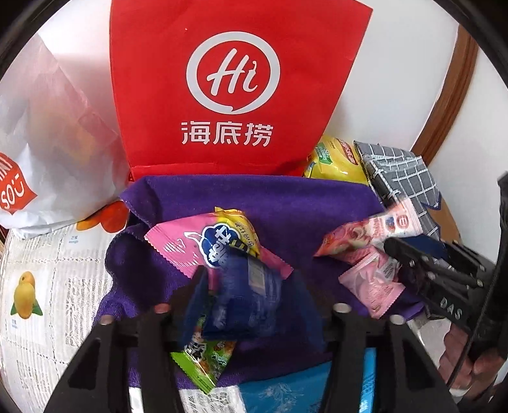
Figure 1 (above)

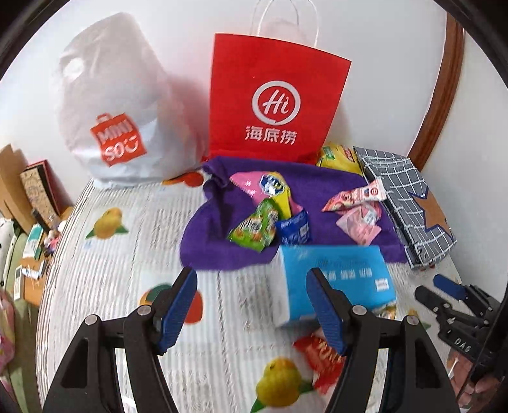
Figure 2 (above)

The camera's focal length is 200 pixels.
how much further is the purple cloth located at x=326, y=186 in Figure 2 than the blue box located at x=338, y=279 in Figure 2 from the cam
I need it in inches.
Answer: 8.2 in
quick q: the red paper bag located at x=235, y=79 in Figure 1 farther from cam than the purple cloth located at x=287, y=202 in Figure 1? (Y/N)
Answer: N
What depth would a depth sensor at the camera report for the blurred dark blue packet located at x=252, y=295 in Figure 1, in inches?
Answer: 4.3 in
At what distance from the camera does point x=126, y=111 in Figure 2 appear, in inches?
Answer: 8.7 in
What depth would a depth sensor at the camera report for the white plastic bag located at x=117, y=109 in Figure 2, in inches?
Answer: 8.3 in
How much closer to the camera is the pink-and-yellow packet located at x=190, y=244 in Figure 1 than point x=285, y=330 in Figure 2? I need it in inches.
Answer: 2.5 in
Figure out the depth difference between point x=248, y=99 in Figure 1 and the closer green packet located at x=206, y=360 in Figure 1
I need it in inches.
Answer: 2.7 in
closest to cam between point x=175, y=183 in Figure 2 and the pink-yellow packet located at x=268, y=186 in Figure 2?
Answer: The pink-yellow packet located at x=268, y=186 in Figure 2
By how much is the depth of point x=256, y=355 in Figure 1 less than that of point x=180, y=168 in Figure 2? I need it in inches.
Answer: 8.9 in
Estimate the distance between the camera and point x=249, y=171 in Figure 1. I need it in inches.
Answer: 9.3 in
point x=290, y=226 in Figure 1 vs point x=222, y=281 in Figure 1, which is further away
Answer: Point x=290, y=226 in Figure 1
